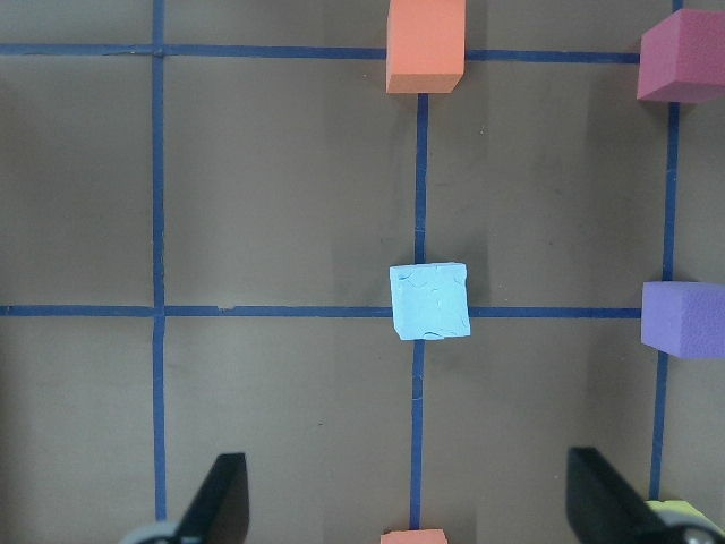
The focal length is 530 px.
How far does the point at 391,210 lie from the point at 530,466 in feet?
0.930

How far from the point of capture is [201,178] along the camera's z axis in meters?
0.486

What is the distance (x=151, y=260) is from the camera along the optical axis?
1.610ft

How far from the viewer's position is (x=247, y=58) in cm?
47.9

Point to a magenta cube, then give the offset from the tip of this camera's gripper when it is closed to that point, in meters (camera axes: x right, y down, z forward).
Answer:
(680, 56), offset (0.246, -0.234, 0.268)

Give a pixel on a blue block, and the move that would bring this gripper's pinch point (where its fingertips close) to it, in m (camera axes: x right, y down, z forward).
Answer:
[429, 302], offset (0.042, -0.033, 0.278)

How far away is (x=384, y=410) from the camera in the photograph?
19.93 inches

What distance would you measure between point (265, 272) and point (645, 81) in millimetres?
388

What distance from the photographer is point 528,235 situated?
0.497 metres

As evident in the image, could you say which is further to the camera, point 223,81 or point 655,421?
point 655,421

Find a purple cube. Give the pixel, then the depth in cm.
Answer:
[682, 317], 44.3 cm

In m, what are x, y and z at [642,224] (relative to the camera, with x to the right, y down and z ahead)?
(0.263, -0.045, 0.499)

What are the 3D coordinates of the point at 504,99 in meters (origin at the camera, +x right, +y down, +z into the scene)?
(0.129, -0.160, 0.487)

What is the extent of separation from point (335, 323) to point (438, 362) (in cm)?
10.5

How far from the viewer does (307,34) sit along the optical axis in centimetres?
47.9

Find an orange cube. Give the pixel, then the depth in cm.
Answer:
[425, 44], 42.4 cm

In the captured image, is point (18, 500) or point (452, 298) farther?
point (18, 500)

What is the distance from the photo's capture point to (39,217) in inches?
19.11

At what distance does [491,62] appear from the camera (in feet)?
1.589

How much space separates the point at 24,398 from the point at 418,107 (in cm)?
46.1

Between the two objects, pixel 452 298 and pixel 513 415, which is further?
pixel 513 415
